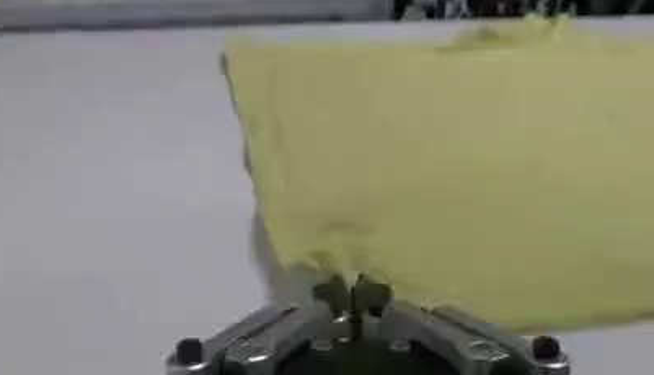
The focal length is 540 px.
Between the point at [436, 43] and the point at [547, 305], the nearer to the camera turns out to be the point at [547, 305].
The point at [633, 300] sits 26.2 centimeters from the camera.
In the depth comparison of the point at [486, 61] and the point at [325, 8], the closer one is the point at [486, 61].
